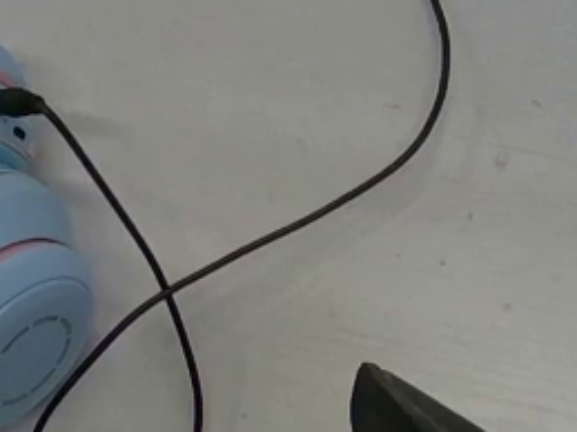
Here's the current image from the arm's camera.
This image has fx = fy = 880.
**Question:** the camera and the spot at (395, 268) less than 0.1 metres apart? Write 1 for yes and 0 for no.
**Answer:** 0

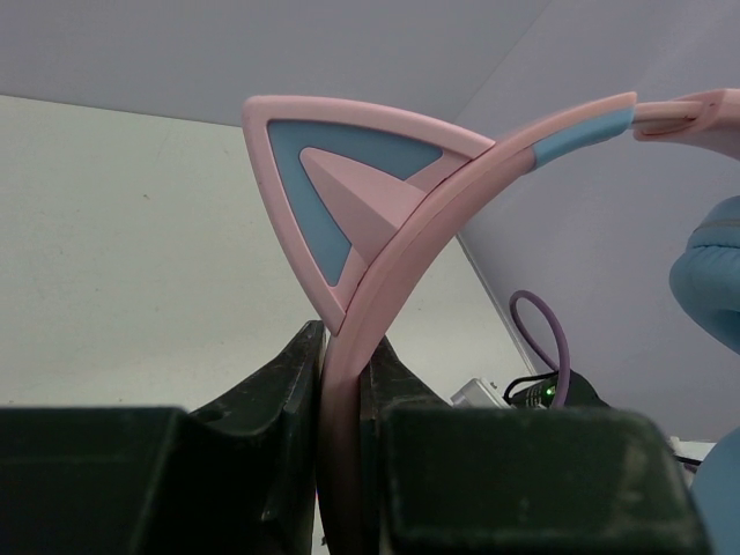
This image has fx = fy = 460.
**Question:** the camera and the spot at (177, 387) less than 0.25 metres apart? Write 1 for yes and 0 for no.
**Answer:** 0

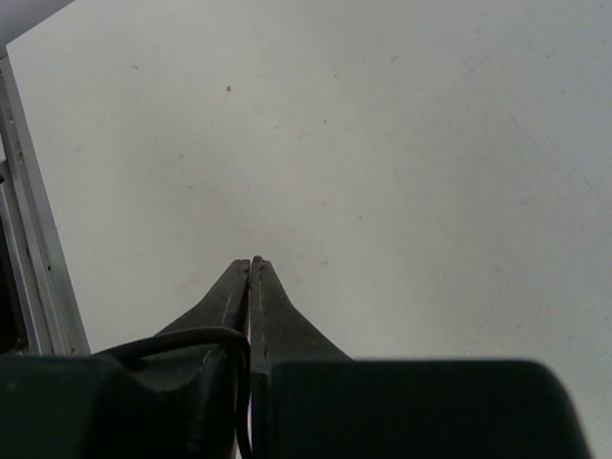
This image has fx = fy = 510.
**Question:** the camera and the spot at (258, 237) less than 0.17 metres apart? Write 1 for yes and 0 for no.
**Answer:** 0

